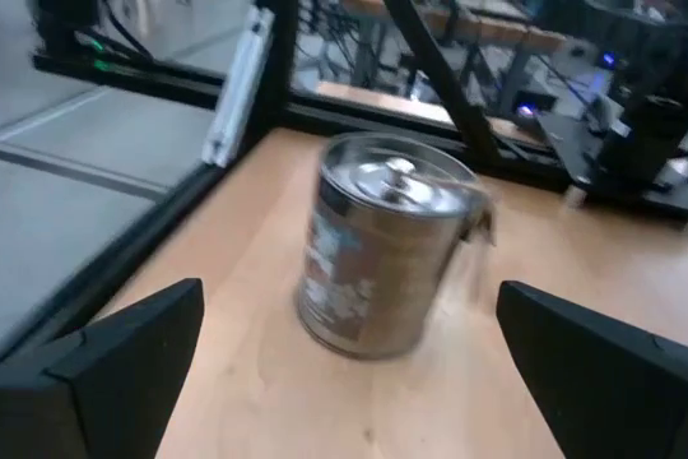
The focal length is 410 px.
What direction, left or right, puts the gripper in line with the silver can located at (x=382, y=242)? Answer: Right.
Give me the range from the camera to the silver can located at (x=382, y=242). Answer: ~0.171 meters.
